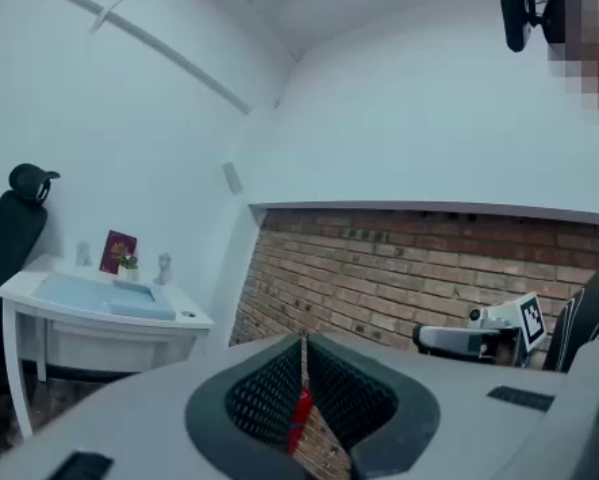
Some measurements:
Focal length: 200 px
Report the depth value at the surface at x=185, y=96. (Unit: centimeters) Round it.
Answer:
Estimated at 104cm.
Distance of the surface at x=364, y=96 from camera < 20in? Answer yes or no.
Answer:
no
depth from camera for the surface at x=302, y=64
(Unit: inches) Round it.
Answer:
Somewhere near 61in.
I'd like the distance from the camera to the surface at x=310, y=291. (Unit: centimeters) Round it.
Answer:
Estimated at 100cm.
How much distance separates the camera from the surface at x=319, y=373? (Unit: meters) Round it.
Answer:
Depth: 0.09m.
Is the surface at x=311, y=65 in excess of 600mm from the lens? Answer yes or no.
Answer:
yes
